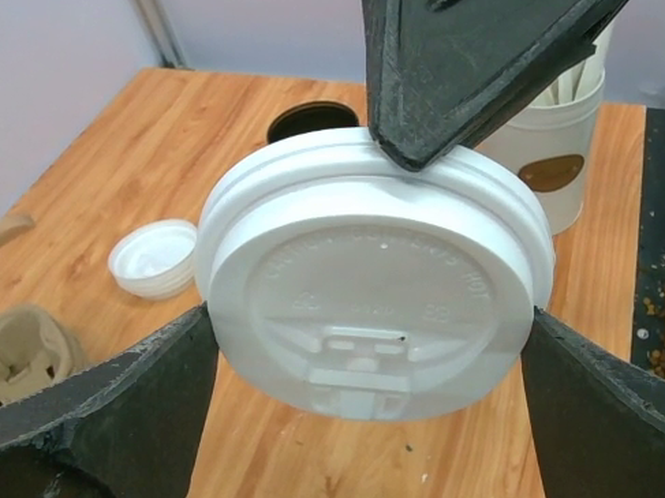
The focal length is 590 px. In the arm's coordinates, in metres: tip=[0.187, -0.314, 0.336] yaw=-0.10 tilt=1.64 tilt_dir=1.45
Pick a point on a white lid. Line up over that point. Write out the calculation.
White lid: pixel (376, 268)
Where the gripper would land: (371, 321)
Offset right in the image ≈ 0.006 m
Offset up in the image ≈ -0.006 m (measured parallel to the ground, though from here the point appears above the landing spot)
Image right, in the arm's axes = (cos(yaw), sin(yaw)) = (cos(-0.10), sin(-0.10)) = (0.995, -0.100)
Image up, in the arm's axes = (-sin(yaw), cos(yaw)) = (0.100, 0.995)
Move = offset right × image right + offset up × image up = 0.006 × (0.995, -0.100) + (-0.006) × (0.100, 0.995) = (0.005, -0.007) m
Target = tip + move = (0.187, -0.314) + (0.005, -0.007) = (0.192, -0.321) m
Distance to move = √(0.005² + (-0.007)²) = 0.009 m
Lined up before the move (within 0.02 m)? 0.009 < 0.02, so yes
